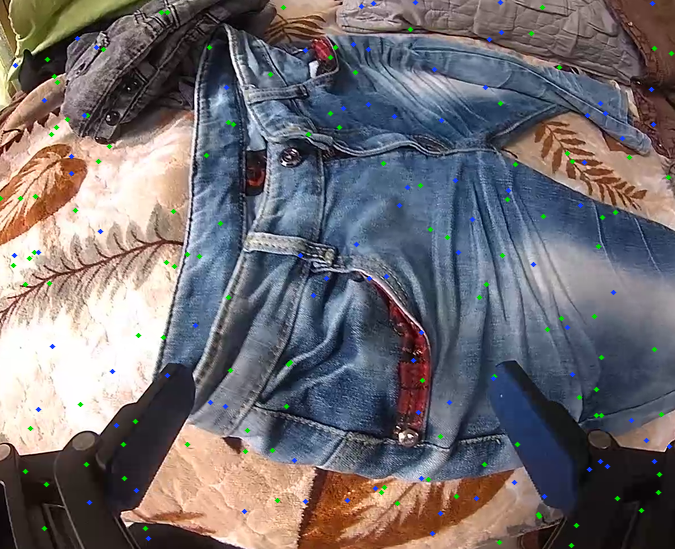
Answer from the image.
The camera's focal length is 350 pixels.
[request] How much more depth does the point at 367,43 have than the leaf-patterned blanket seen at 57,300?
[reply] 5.1 in
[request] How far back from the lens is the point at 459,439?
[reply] 6.4 in
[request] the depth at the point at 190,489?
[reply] 6.3 in
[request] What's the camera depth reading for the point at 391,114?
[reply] 11.2 in
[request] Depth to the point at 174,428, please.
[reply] 3.6 in
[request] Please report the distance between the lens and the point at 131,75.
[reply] 9.3 in
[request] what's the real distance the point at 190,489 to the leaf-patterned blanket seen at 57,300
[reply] 6.2 in
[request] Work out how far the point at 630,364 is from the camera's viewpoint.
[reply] 7.1 in
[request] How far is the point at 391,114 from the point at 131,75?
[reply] 9.5 in
